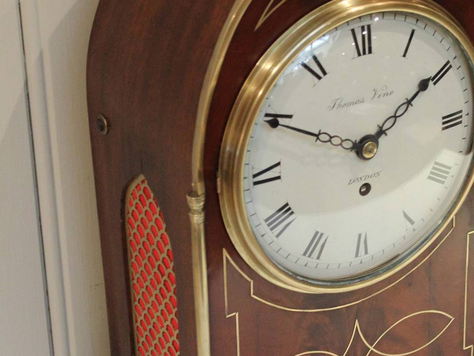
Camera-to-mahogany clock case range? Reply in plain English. The camera is 90.6 centimetres from the mahogany clock case.
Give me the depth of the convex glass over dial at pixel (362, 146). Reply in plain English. Its depth is about 93.1 centimetres.
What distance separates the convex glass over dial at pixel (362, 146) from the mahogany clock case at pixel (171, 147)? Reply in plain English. It comes to 11.6 centimetres.
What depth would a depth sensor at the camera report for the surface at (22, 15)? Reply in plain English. I'd estimate 99.1 centimetres.
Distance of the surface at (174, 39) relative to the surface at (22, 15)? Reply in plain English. Just about 13.9 centimetres.
